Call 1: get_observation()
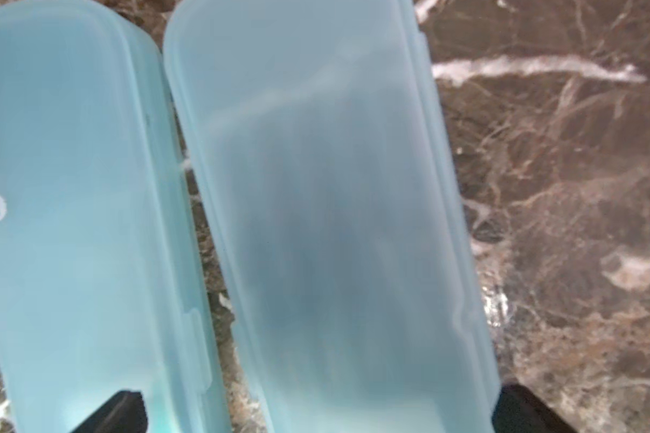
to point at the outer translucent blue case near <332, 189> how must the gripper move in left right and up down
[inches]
right by 0.2, up by 1.5
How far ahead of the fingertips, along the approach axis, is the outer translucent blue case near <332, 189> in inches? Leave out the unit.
2.0
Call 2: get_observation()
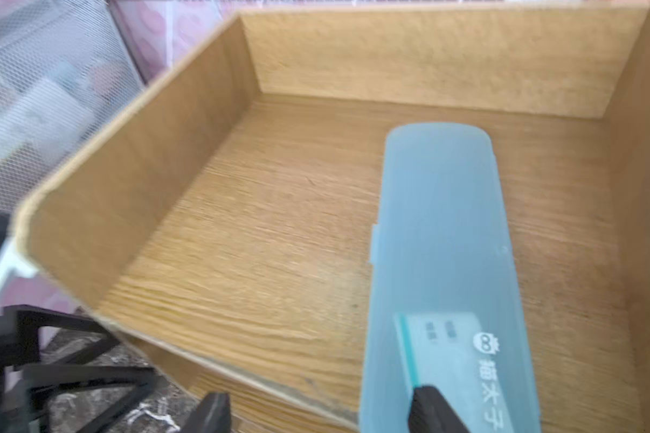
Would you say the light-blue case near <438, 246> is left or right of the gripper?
right
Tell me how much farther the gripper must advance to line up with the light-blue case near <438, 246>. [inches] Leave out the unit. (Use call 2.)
4.5
